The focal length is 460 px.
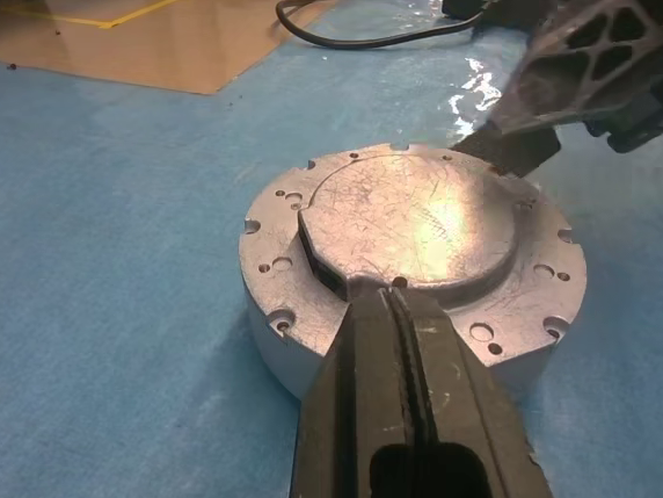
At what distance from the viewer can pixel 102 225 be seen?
191 millimetres

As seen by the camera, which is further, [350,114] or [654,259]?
[350,114]

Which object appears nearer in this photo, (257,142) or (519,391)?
(519,391)

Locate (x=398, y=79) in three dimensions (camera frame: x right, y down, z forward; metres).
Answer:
(0.049, -0.125, 0.336)

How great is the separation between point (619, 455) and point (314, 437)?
10.2 centimetres

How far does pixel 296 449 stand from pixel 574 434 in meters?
0.098

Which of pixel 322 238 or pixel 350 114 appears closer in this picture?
pixel 322 238

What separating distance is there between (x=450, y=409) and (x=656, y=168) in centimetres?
24.9

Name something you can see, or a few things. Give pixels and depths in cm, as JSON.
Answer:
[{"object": "lid", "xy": [412, 219], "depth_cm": 12.6}]

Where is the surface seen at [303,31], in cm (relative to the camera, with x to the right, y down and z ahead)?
(-2.4, -18.6, 39.2)

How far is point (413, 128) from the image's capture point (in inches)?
10.66

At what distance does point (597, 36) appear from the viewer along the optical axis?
0.110m

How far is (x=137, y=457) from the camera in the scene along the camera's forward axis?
115 millimetres

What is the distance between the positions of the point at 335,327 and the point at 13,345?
0.352 ft

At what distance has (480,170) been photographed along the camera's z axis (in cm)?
14.8

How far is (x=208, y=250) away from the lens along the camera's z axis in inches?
7.09

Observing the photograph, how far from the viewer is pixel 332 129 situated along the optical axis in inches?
10.53

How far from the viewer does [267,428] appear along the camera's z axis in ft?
0.401
